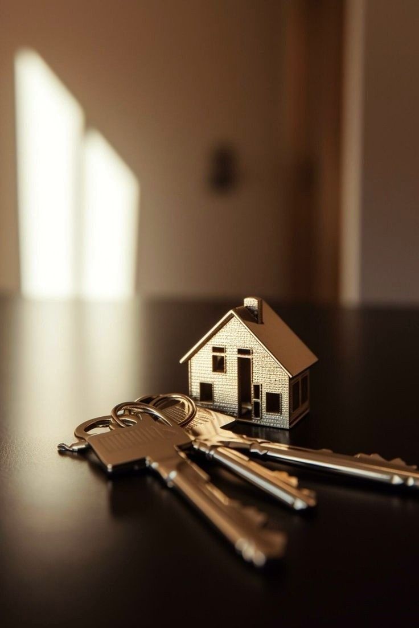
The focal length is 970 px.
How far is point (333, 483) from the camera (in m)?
0.208
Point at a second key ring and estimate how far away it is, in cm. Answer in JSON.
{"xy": [136, 412], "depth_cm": 24.3}
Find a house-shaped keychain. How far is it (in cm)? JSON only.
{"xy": [252, 366], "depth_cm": 24.5}
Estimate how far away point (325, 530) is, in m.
0.189
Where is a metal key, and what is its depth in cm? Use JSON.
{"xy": [183, 477], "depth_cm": 19.8}
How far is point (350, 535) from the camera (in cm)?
18.8
